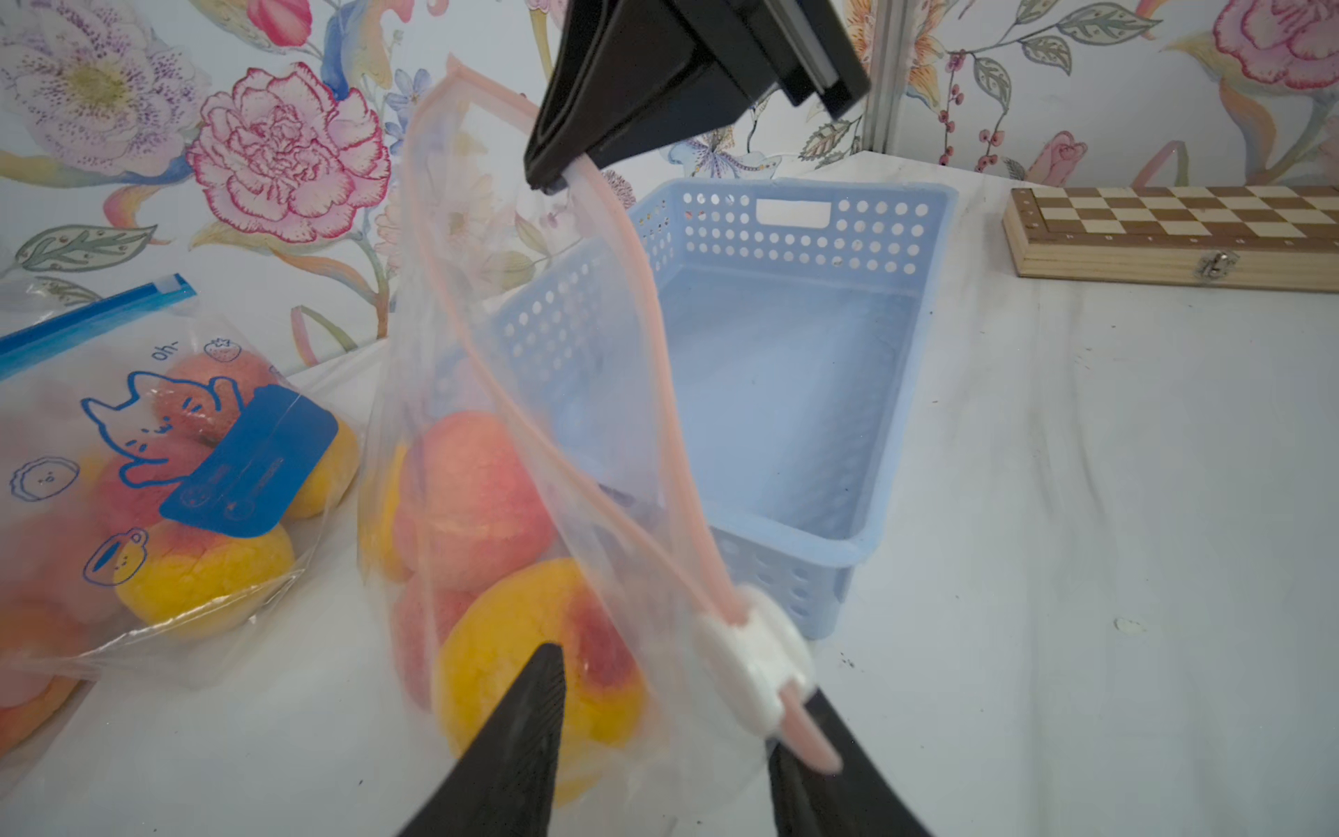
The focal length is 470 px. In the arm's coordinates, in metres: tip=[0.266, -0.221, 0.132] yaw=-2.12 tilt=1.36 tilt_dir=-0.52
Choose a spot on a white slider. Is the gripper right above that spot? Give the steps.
White slider: pixel (754, 667)
Going straight down, the gripper lands at: (706, 830)
Offset right in the image ≈ 0.017 m
Offset up in the image ≈ -0.011 m, ignoring height (the point only appears above the landing spot because of the viewpoint)
Image right, in the arm's axes = (cos(yaw), sin(yaw)) = (cos(-2.12), sin(-2.12)) = (-0.522, -0.853)
Image up, in the arm's axes = (-sin(yaw), cos(yaw)) = (0.853, -0.522)
Move = offset right × image right + offset up × image up = 0.017 × (-0.522, -0.853) + (-0.011) × (0.853, -0.522) = (-0.018, -0.009) m
Goal = tip + move = (0.266, -0.221) + (-0.018, -0.009) = (0.248, -0.230) m
Distance to move = √((-0.018)² + (-0.009)²) = 0.02012 m
Lined up (within 0.02 m)? 0.02012 ≥ 0.02, so no
